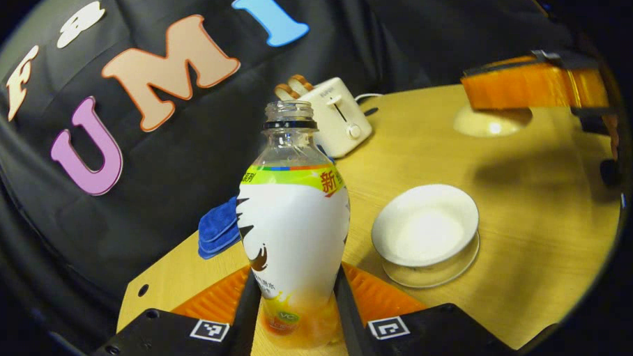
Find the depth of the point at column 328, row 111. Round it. It's roughly 42cm from the lens.
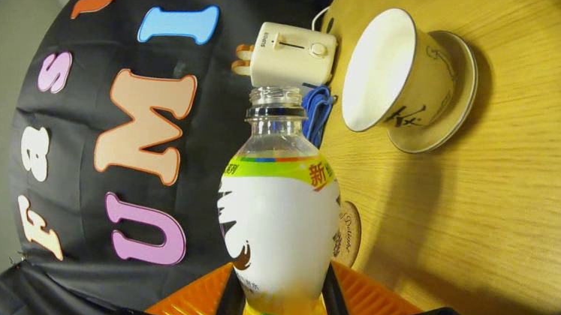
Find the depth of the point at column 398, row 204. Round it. It's roughly 14cm from the lens.
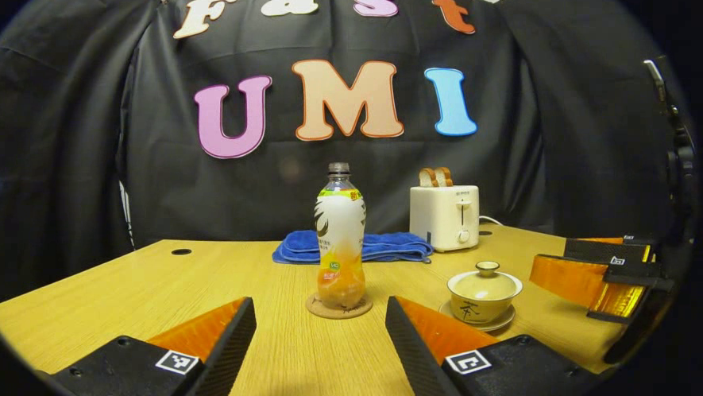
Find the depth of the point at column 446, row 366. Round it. It's roughly 7cm from the lens.
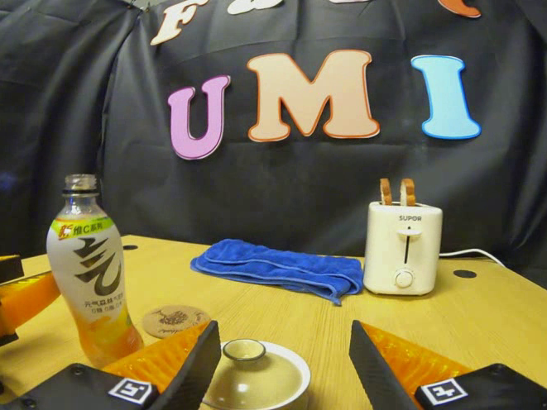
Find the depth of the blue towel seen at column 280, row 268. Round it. It's roughly 49cm from the lens.
